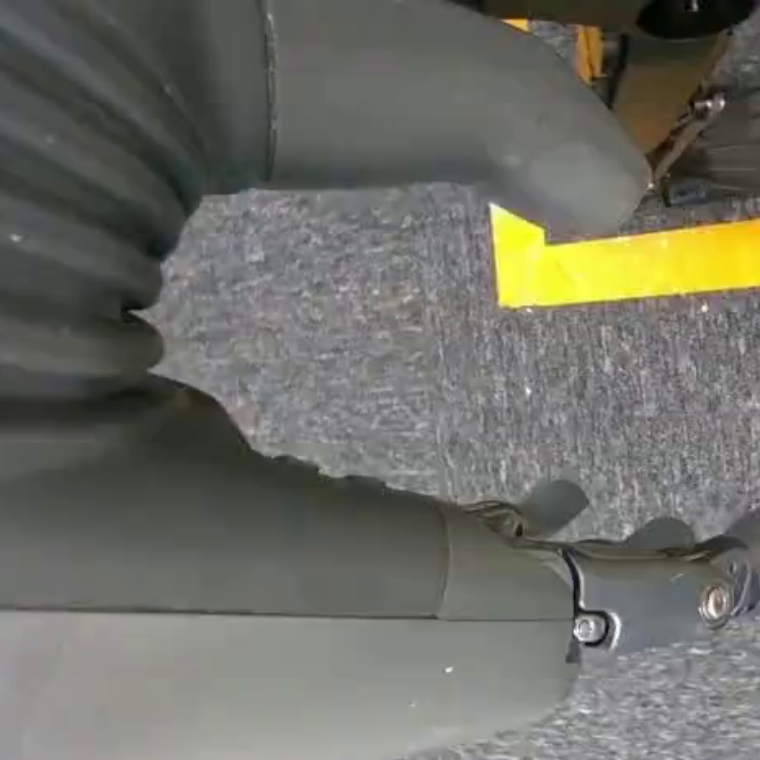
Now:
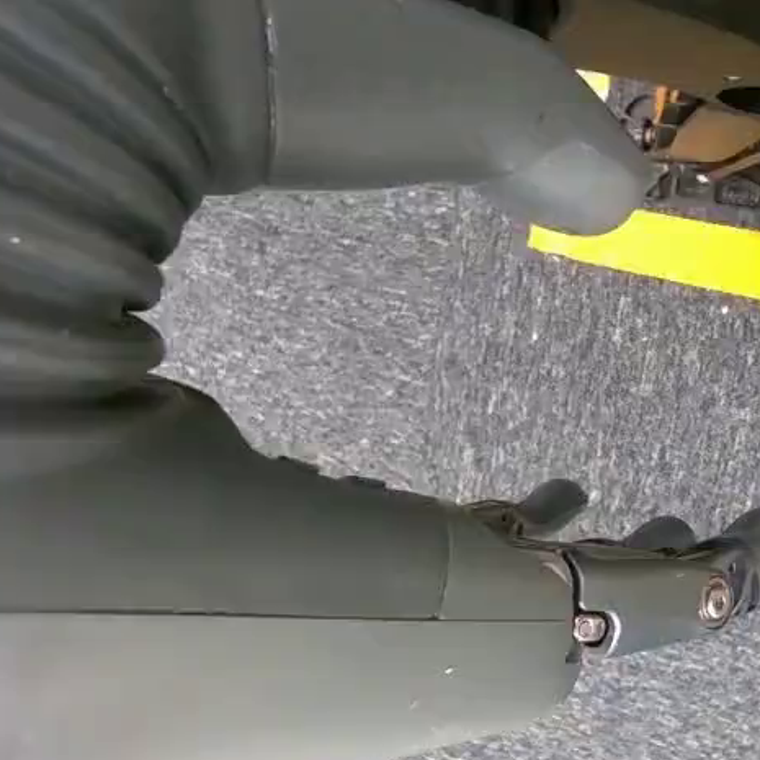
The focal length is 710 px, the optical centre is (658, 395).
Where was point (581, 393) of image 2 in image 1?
[587, 432]
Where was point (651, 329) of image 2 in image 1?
[638, 349]
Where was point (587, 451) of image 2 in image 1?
[609, 489]
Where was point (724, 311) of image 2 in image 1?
[704, 309]
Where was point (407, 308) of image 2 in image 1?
[397, 402]
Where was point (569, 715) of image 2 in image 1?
out of view
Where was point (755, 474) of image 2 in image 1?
out of view
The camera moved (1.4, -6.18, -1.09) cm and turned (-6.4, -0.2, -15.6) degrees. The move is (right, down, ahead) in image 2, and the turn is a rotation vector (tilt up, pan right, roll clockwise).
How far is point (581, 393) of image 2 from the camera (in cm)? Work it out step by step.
Same point in image 1: (587, 432)
Lens distortion: small
Corrected for the turn = (587, 432) rotated by (6.4, 0.2, 15.6) degrees = (593, 333)
Shift in y = 333 − 393 = -60 px
Pixels from centre = 333 − 395 = -62 px
Depth = (focal length × move down − pixels from centre × move ahead) / shift = (710 × (-6.18) − (-62) × (-1.09)) / (-60) = (-4387.8 − 67.58) / (-60) = -4455.38 / (-60) = 74.3 cm
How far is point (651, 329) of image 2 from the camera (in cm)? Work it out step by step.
Same point in image 1: (638, 349)
Lens distortion: small
Corrected for the turn = (638, 349) rotated by (6.4, 0.2, 15.6) degrees = (664, 266)
Shift in y = 266 − 329 = -63 px
Pixels from centre = 266 − 395 = -129 px
Depth = (focal length × move down − pixels from centre × move ahead) / shift = (710 × (-6.18) − (-129) × (-1.09)) / (-63) = (-4387.8 − 140.61) / (-63) = -4528.41 / (-63) = 71.9 cm
